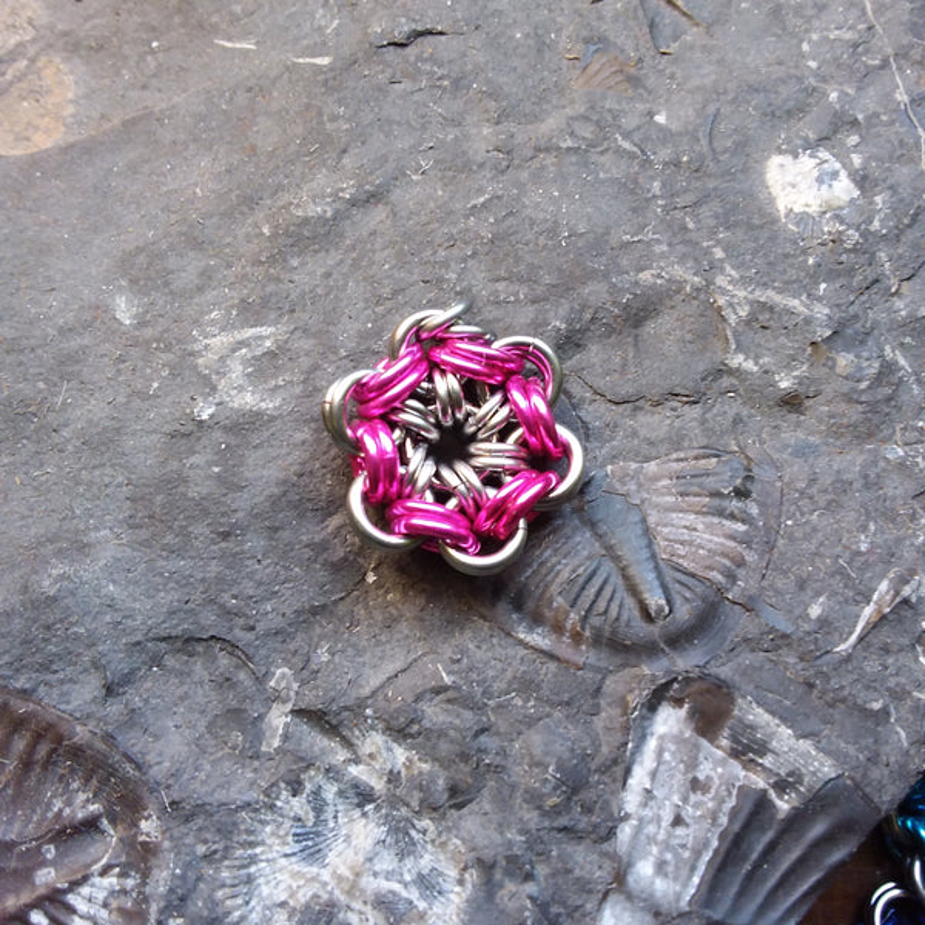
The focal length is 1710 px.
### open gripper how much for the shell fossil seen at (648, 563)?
About 2.9 cm across.

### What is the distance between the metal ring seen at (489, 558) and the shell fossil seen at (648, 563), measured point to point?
Roughly 1.7 cm in a straight line.

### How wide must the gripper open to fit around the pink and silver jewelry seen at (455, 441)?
It measures about 2.2 cm.

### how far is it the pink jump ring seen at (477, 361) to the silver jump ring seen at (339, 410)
Around 1.4 cm.

